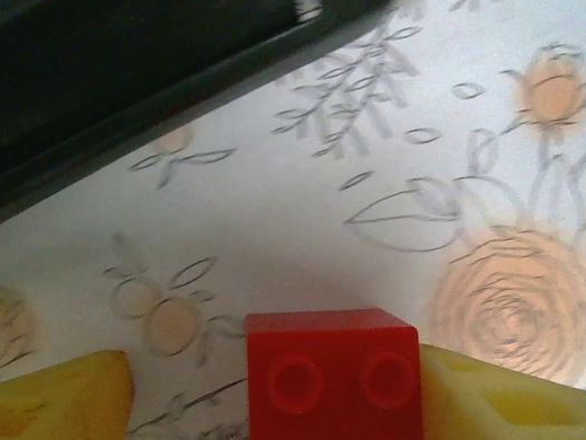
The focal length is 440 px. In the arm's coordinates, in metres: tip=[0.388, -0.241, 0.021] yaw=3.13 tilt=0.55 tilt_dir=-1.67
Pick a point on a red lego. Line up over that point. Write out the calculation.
Red lego: at (331, 395)
Where the gripper would land: (262, 370)
Error right in the image ≈ 0.011 m
Error up in the image ≈ 0.000 m
Image right, in the arm's axes = (cos(yaw), sin(yaw)) = (cos(3.13), sin(3.13)) = (-1.000, 0.012)
Image up, in the arm's axes = (-sin(yaw), cos(yaw)) = (-0.012, -1.000)
Move = error right · image right + error up · image up = 0.011 · (-1.000, 0.012) + 0.000 · (-0.012, -1.000) = (-0.011, 0.000) m
Target = tip + move = (0.388, -0.241) + (-0.011, 0.000) = (0.377, -0.241) m
Length of the move = √((-0.011)² + 0.000²) = 0.011 m
Already lined up (within 0.02 m)? 0.011 < 0.02, so yes
